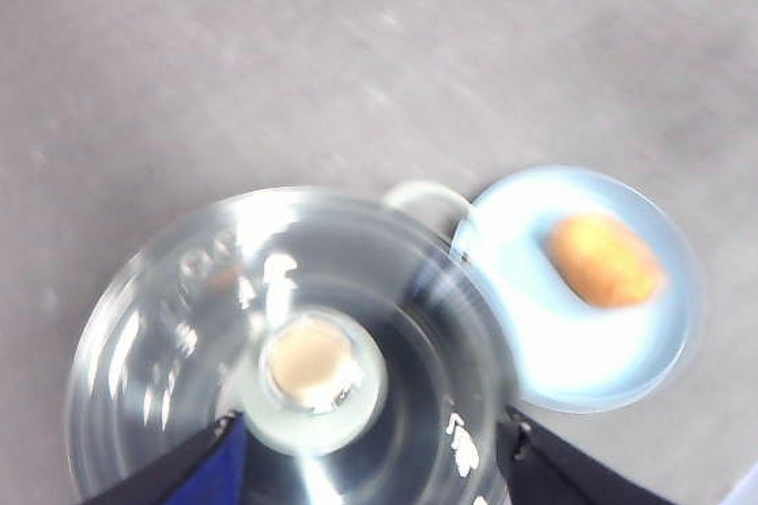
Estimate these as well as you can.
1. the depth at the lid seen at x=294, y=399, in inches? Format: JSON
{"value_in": 11.0}
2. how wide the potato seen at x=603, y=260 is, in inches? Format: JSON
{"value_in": 2.5}
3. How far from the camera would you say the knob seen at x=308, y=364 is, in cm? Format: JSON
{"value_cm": 28.1}
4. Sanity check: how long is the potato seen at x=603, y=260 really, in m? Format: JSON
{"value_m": 0.089}
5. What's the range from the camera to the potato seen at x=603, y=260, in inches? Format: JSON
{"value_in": 18.5}
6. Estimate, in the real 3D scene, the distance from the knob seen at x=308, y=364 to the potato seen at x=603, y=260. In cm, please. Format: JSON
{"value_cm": 28.4}
